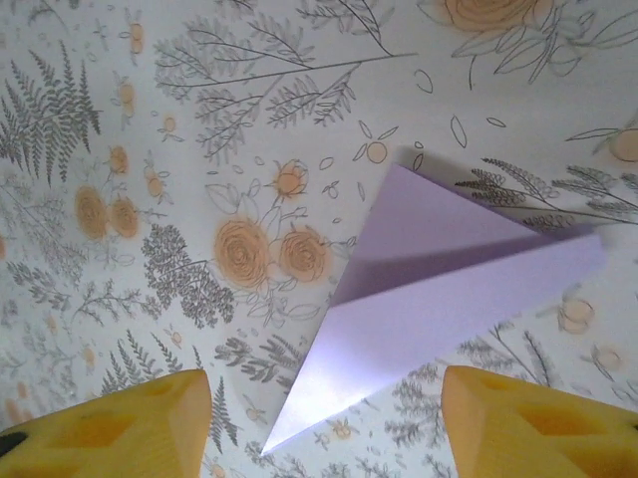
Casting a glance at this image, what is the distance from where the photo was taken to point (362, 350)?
183mm

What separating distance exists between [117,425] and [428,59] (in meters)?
0.155

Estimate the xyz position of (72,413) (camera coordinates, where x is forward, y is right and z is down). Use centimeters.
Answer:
(7.0, -4.5, 3.2)

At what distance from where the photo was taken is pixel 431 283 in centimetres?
16.0

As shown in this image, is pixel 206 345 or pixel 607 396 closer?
pixel 607 396

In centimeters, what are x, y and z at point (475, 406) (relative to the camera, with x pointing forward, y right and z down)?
(7.6, 3.0, 3.3)

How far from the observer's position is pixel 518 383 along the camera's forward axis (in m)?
0.078

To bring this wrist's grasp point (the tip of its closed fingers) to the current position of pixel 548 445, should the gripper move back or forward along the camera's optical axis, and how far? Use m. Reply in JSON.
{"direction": "back", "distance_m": 0.035}

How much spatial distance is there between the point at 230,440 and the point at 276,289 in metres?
0.123

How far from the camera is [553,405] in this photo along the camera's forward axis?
0.071 meters

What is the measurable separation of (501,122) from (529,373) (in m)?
0.100

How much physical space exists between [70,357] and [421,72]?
37.7 centimetres

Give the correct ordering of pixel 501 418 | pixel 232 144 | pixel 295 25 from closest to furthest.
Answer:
1. pixel 501 418
2. pixel 295 25
3. pixel 232 144

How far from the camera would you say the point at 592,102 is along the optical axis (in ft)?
0.424

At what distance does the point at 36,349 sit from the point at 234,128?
343mm

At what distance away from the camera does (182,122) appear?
22.5 cm

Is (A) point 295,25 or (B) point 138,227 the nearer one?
(A) point 295,25

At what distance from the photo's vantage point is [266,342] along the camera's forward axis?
0.225 metres

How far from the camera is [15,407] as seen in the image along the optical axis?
1.455ft

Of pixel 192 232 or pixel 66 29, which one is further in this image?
pixel 66 29

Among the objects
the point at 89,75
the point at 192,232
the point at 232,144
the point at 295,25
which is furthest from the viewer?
the point at 89,75

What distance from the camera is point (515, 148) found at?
0.143 m

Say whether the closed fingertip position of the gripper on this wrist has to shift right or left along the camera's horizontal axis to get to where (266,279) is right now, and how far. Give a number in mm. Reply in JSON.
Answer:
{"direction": "left", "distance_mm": 32}

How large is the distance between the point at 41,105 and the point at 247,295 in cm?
23.1

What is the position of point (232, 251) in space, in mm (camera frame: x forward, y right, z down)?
(225, -51, 7)

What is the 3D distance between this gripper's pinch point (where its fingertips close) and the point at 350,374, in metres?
0.104

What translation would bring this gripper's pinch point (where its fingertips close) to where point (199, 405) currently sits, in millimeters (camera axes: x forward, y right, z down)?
(-6, -29, 2)
